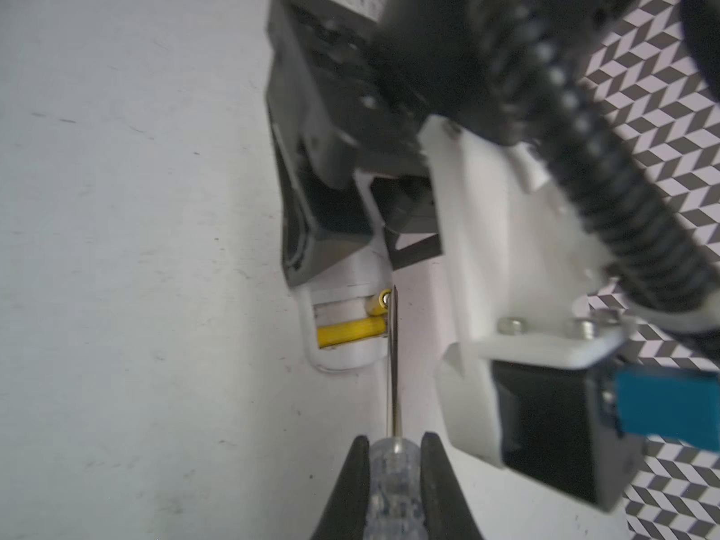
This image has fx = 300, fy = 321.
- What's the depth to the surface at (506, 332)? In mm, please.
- 69 millimeters
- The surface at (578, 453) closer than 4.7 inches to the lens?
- Yes
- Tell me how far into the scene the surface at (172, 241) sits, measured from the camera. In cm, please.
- 13.5 centimeters
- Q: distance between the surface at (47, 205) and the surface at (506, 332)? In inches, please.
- 6.1 inches
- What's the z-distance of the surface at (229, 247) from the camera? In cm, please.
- 14.8 centimeters
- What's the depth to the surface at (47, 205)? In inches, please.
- 4.6 inches
